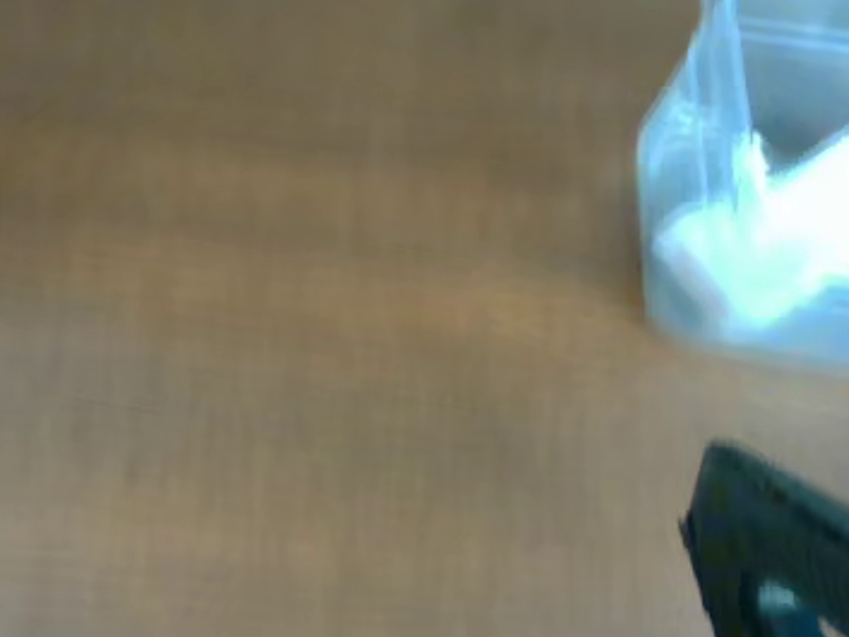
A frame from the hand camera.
(1) State the distance between the gripper fingertips and the container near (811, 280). Measure in m. Number only.
Solution: 0.218
